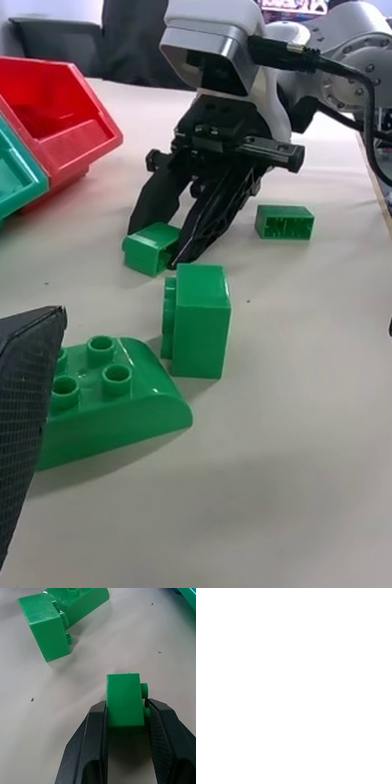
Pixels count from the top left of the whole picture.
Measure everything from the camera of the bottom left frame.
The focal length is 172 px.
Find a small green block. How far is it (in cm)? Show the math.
Location: (124, 701)
Endpoints: (127, 674), (127, 733)
Apparent size = 733 - 674 = 59 px
Actual size ≈ 3.2 cm
Depth = focal length · actual size / apparent size = 172 · 3.2 / 59 = 9.3 cm
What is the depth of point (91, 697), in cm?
11.6
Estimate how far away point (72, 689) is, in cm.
11.9
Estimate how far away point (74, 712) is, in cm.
11.0
